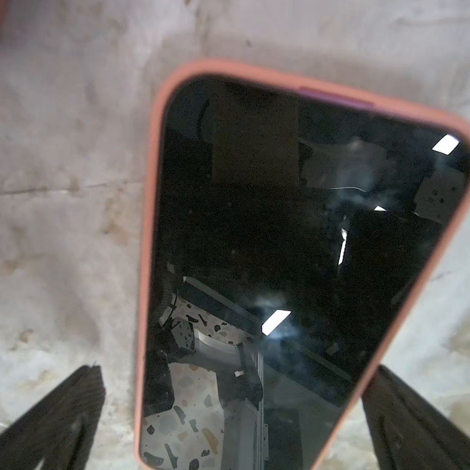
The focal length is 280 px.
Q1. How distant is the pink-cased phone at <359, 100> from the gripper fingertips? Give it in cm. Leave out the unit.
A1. 8.7

